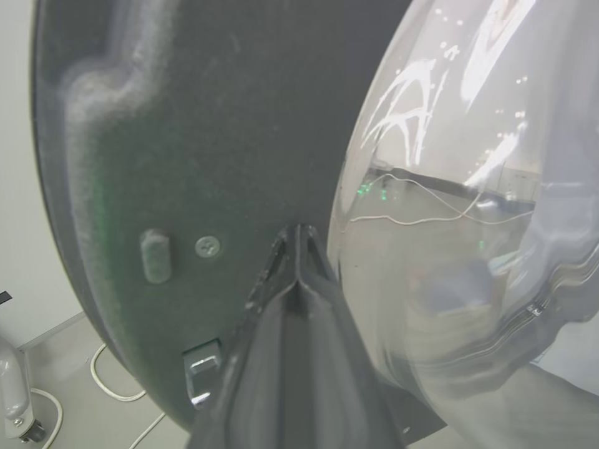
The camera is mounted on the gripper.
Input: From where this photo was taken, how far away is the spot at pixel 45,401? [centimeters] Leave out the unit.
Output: 70.4
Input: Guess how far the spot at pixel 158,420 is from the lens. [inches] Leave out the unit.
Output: 24.6
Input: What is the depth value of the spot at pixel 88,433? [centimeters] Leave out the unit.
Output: 61.8
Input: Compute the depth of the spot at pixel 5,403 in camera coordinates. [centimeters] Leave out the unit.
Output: 66.8
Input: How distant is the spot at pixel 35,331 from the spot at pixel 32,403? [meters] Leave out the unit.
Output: 0.190
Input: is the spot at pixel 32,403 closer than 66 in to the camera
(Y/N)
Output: Y
